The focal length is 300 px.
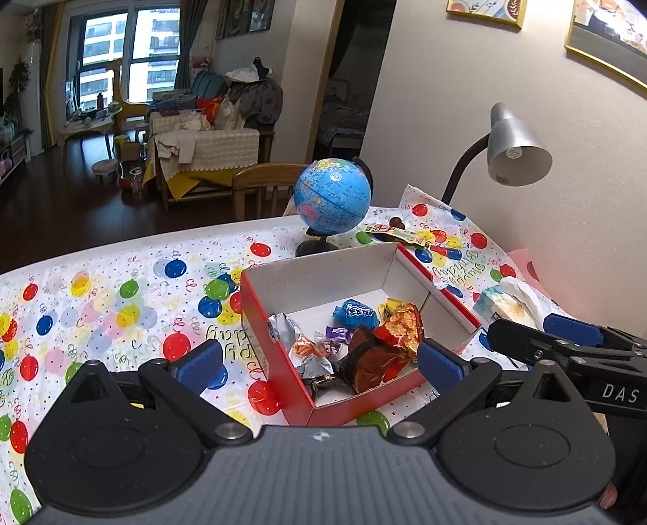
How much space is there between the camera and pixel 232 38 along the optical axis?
253.3 cm

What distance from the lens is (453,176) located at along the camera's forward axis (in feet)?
2.305

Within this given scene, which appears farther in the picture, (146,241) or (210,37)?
(210,37)

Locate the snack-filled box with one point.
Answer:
(279,335)

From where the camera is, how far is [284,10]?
1.570 meters

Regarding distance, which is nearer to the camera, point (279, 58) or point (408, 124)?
point (408, 124)

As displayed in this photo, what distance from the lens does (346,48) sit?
12.530 ft

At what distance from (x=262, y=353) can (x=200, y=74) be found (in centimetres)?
438.5

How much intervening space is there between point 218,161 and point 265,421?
188.6cm

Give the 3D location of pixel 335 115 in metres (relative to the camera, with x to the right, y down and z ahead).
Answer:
(0.182, -1.951, 3.500)

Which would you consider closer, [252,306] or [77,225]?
[252,306]

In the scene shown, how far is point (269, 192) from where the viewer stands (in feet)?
7.674

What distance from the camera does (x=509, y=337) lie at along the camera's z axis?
14.1 centimetres

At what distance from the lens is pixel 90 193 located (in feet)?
6.718

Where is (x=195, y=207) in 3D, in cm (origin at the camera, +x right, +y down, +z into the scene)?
(-92.6, -45.5, 207.8)

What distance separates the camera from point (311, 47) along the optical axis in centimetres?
171.4

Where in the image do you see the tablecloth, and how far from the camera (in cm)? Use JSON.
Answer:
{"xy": [101, 307], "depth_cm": 40.9}

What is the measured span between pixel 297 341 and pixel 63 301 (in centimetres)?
43.3

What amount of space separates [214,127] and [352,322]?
206.7 centimetres
